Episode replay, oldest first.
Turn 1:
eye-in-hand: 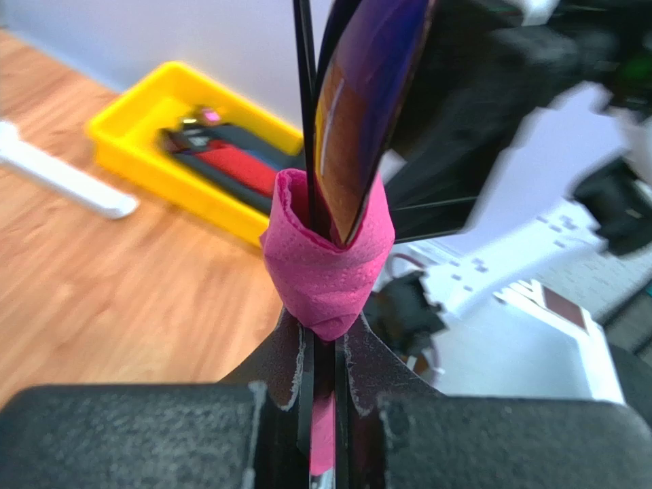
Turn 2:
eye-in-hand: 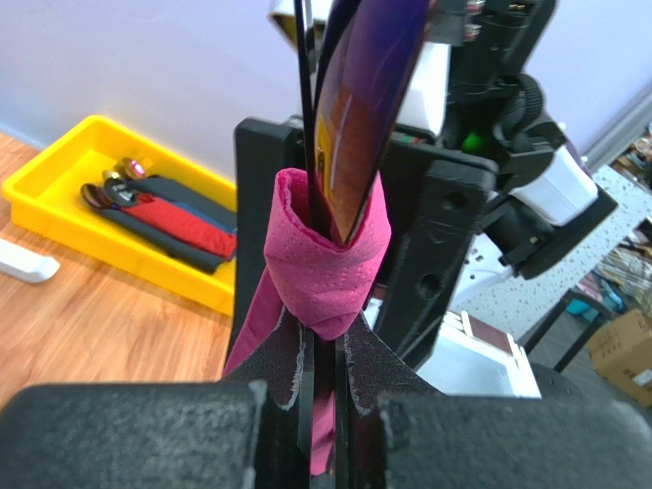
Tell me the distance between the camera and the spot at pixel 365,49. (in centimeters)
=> 6.4 cm
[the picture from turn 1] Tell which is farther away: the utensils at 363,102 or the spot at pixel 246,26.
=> The spot at pixel 246,26
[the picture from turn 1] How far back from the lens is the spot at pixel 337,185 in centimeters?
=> 8.0 cm
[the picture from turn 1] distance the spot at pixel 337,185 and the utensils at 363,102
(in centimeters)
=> 1.7 cm
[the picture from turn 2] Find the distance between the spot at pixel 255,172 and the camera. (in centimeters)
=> 17.0 cm
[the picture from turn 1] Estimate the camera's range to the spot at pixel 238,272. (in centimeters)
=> 60.6 cm
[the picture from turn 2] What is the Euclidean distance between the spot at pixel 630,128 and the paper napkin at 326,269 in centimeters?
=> 81.1 cm
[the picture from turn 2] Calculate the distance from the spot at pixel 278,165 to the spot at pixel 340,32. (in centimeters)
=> 10.0 cm
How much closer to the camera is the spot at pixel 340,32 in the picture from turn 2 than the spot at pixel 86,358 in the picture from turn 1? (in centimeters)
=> 38.0 cm
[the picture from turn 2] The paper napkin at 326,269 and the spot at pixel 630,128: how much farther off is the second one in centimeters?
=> 61.3 cm
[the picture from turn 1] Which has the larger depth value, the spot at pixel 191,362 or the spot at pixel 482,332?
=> The spot at pixel 482,332
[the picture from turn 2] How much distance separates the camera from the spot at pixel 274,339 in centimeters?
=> 10.0 cm
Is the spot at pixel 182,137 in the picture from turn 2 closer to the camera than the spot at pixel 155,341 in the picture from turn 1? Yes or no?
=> No
